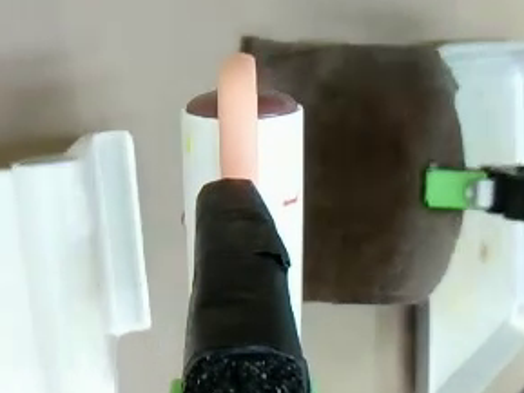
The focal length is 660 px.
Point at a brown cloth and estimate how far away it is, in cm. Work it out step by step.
Pixel: (381, 122)
Edge pixels: (347, 46), (374, 302)
Apparent span = √((374 - 347)² + (302 - 46)²) = 257 px
Physical span ≈ 16.2 cm
Distance from the camera = focal length × physical span / apparent span = 660 × 16.2 / 257 = 41.6 cm
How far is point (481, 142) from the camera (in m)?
0.628
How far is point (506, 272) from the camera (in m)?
0.709
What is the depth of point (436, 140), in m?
0.384
